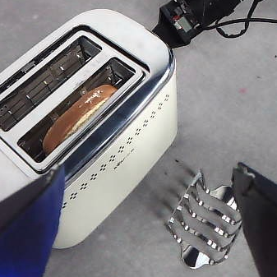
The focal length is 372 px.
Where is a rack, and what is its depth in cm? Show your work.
Pixel: (203, 227)
Edge pixels: (185, 264), (222, 185)
Size in pixels = √((222 - 185)² + (264 - 185)²) = 87 px
Physical size ≈ 11.4 cm
Distance = focal length × physical size / size in pixels = 372 × 11.4 / 87 = 48.7 cm
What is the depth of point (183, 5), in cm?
52.5
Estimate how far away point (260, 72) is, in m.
0.610
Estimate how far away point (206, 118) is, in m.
0.573
